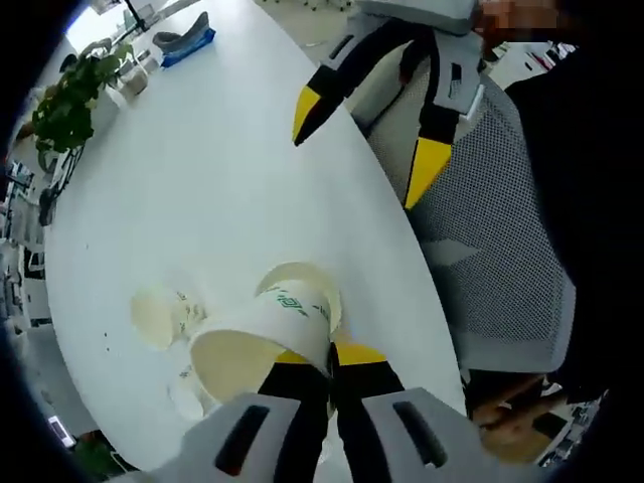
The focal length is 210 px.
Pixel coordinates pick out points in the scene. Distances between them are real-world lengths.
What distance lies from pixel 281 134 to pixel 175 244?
22.0 cm

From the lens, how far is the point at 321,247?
254 millimetres

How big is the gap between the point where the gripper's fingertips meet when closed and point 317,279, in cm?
4.5

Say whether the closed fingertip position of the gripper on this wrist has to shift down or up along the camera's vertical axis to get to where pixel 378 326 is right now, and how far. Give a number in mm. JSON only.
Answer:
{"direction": "down", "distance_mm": 56}

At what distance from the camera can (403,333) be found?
0.795ft

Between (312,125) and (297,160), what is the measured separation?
0.417 feet

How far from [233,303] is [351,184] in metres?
0.213

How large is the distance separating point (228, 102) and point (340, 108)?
0.642ft

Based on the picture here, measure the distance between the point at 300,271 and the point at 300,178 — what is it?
0.146 metres

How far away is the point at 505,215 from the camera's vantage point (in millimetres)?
176

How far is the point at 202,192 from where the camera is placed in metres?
0.259

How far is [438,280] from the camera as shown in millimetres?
273

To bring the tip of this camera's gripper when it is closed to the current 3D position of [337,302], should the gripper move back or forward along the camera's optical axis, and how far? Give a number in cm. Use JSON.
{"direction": "forward", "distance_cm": 3.8}

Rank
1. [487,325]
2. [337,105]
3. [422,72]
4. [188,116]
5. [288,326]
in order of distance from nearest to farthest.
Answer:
1. [288,326]
2. [337,105]
3. [422,72]
4. [487,325]
5. [188,116]

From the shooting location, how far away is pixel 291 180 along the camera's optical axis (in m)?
0.265

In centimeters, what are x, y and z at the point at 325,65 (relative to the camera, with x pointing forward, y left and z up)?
(11.3, 0.2, 12.4)

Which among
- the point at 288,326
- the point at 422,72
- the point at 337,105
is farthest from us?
the point at 422,72

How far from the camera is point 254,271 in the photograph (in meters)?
0.247

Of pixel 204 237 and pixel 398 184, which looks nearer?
pixel 204 237

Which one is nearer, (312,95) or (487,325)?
(312,95)

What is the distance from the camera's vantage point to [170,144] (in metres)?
0.271

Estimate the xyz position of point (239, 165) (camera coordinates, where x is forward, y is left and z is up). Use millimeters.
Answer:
(266, 122, 105)

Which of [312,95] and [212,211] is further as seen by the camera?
[212,211]

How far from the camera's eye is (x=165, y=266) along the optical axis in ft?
0.795

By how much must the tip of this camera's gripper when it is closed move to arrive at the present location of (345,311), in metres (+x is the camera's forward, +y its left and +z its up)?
(0.120, -0.024, -0.034)

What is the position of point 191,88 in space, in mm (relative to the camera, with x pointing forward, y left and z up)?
(292, 288, 323)

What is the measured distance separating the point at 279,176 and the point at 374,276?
0.175 m
